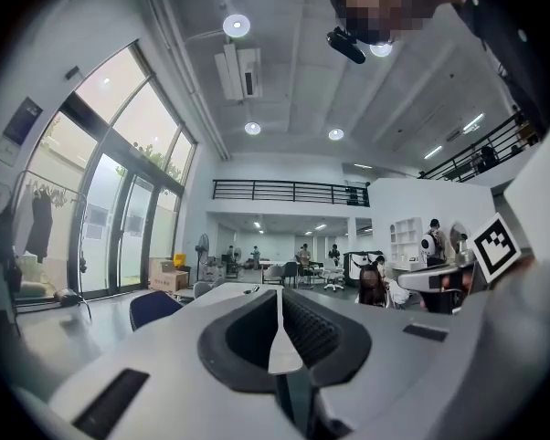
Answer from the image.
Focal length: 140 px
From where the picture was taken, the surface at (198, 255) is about 301 centimeters away.
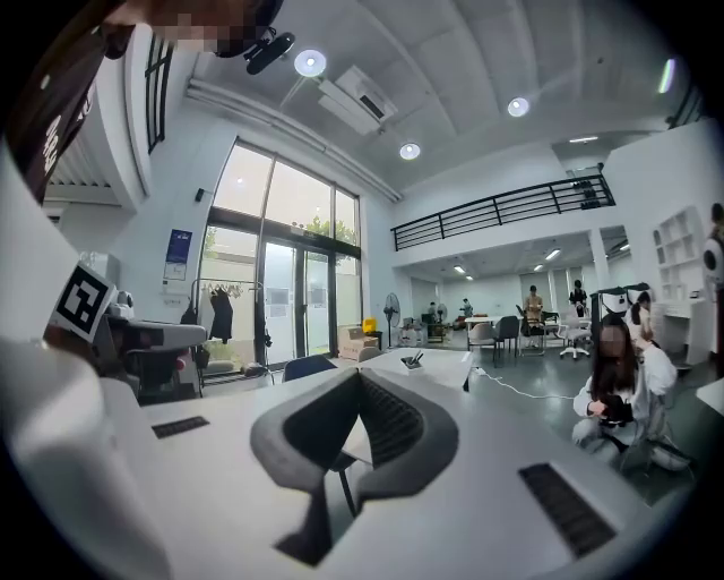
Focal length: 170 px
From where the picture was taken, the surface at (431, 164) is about 422 centimeters away.
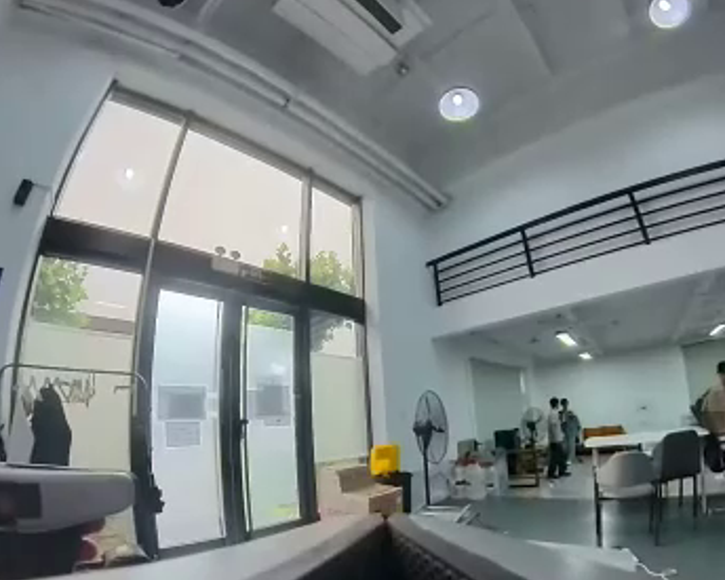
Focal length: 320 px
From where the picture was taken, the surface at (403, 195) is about 506 centimeters away.
